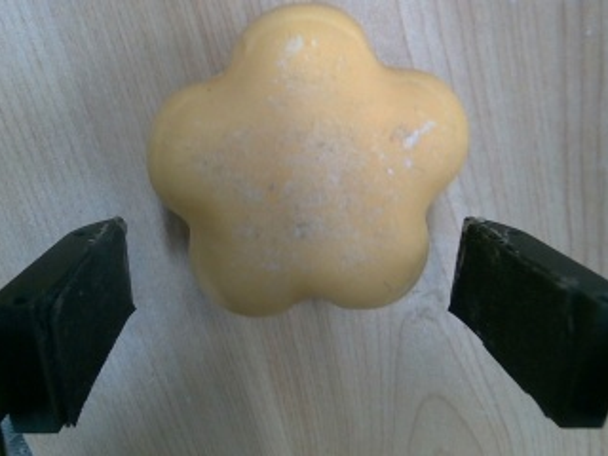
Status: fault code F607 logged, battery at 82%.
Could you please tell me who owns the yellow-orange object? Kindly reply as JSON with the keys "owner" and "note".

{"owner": null, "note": "The photo does not show who owns the object, so I can't tell."}

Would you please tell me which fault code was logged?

The logged fault code is F607.

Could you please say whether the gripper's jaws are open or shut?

The gripper's jaws are open.

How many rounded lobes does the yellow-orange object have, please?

Five lobes

Does a 10 cm opening suffice to grasp the yellow-orange flower-shaped soap at column 304, row 162 across its width? (yes/no)

Yes

